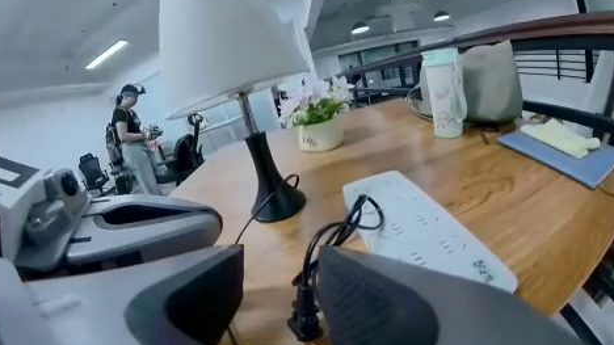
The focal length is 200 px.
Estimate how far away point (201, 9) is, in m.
0.18
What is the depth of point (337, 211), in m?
0.28
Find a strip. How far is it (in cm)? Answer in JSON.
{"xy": [425, 227], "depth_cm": 16.1}
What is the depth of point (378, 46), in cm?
495.1
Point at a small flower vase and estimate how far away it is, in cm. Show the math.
Location: (320, 129)
Endpoints: (299, 143), (342, 130)
Size in the image = sqrt((342 - 299)^2 + (143 - 130)^2) = 45 px
True size ≈ 12.4 cm
Depth = focal length * true size / size in the image = 200 * 12.4 / 45 = 55.1 cm
